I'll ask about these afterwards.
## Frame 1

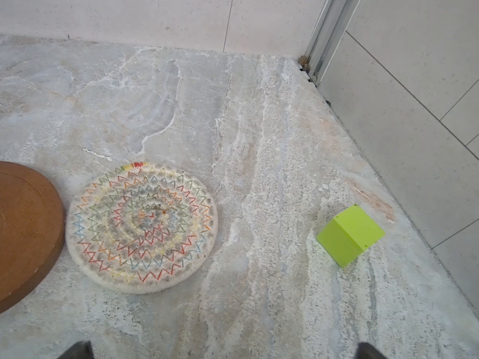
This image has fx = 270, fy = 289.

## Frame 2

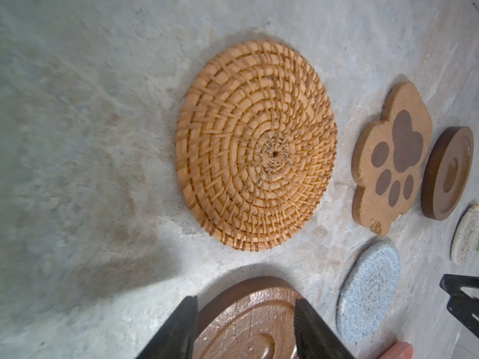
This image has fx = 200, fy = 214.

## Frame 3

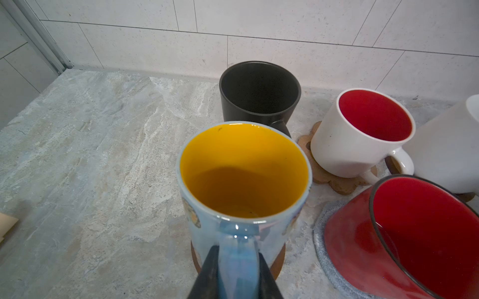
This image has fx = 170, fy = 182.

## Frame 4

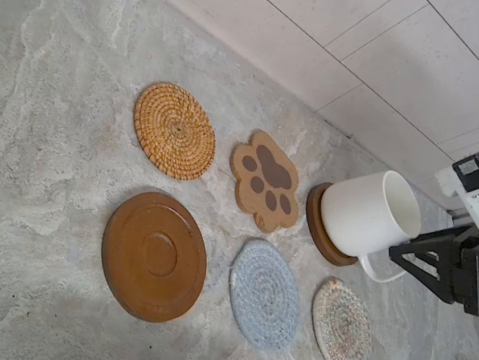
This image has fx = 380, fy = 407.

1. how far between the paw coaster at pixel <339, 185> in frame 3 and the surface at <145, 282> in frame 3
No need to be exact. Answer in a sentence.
The real-world distance between the paw coaster at pixel <339, 185> in frame 3 and the surface at <145, 282> in frame 3 is approximately 269 millimeters.
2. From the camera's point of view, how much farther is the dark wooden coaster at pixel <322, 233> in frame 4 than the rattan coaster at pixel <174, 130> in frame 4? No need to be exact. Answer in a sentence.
The depth of the dark wooden coaster at pixel <322, 233> in frame 4 minus the depth of the rattan coaster at pixel <174, 130> in frame 4 comes out to 135 millimeters.
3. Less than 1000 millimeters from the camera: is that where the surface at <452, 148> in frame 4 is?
Yes
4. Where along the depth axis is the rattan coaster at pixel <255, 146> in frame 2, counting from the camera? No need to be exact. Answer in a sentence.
The distance from the camera to the rattan coaster at pixel <255, 146> in frame 2 is 110 millimeters.
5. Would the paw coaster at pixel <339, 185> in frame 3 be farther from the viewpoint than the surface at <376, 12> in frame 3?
No
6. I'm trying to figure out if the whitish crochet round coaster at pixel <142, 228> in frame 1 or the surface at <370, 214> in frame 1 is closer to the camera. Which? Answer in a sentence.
In the comparison between the whitish crochet round coaster at pixel <142, 228> in frame 1 and the surface at <370, 214> in frame 1, the closer to the camera is the whitish crochet round coaster at pixel <142, 228> in frame 1.
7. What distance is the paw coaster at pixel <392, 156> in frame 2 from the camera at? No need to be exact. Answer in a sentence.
The camera is separated from the paw coaster at pixel <392, 156> in frame 2 by 175 millimeters.
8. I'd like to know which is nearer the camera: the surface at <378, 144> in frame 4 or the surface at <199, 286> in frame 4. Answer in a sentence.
When the surface at <378, 144> in frame 4 and the surface at <199, 286> in frame 4 are compared by distance to the camera, the closer is the surface at <199, 286> in frame 4.
